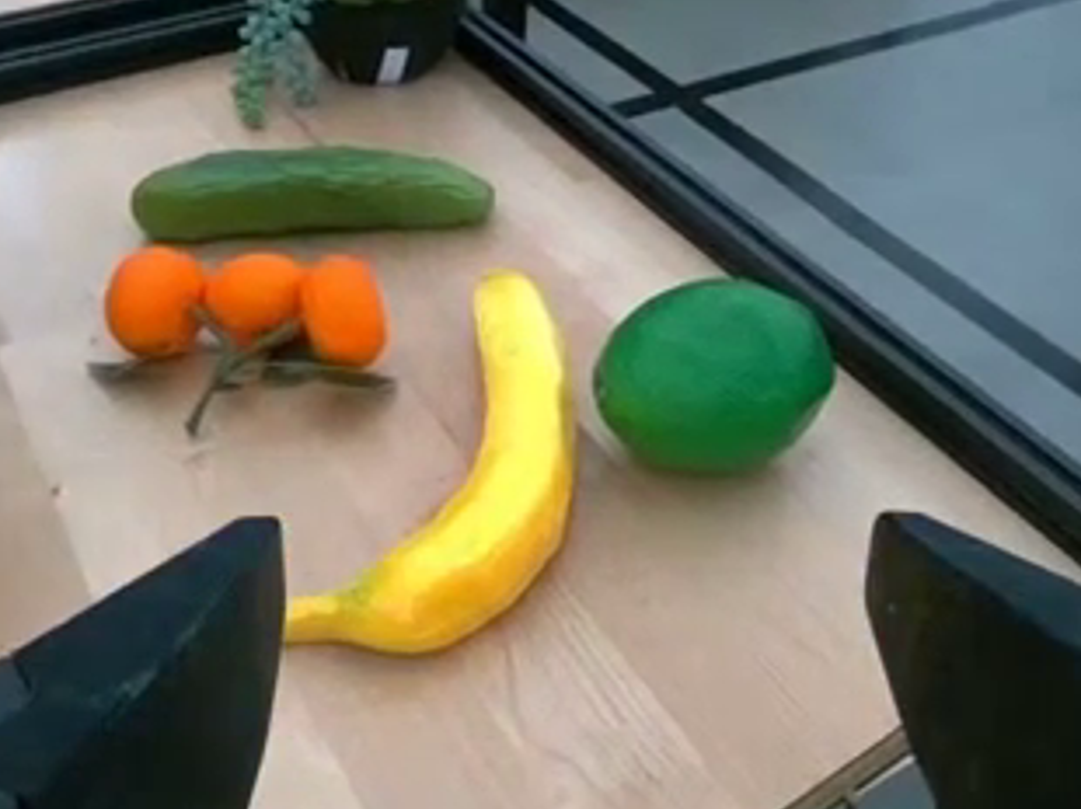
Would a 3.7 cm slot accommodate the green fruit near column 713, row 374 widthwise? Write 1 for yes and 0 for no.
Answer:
0
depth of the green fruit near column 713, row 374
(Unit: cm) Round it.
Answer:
approx. 38 cm
